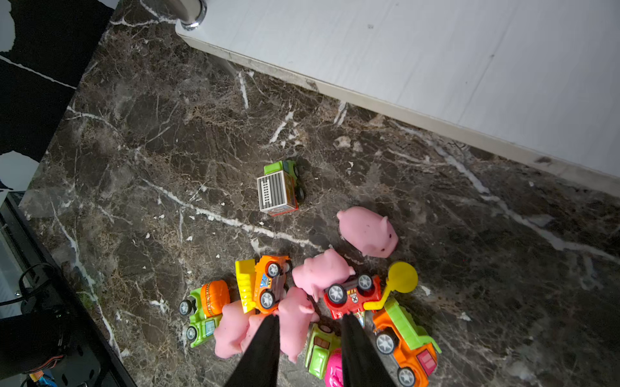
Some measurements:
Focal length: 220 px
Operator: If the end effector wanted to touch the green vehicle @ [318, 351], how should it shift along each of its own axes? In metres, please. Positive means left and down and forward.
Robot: -0.008, 0.079, 0.034
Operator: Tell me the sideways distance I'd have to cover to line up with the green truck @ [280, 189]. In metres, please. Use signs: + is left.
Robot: 0.023
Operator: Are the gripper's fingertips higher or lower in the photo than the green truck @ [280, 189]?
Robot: Lower.
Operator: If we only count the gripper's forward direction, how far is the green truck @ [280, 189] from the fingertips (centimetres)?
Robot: 10.4
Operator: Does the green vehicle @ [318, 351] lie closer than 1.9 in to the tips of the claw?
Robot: No.
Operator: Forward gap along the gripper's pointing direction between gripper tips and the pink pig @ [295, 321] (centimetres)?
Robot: 4.9
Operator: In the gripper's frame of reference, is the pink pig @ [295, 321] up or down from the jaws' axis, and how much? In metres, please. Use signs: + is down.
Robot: 0.067
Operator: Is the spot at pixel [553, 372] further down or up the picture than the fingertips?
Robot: Down.
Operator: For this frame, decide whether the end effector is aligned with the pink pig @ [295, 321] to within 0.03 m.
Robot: No.
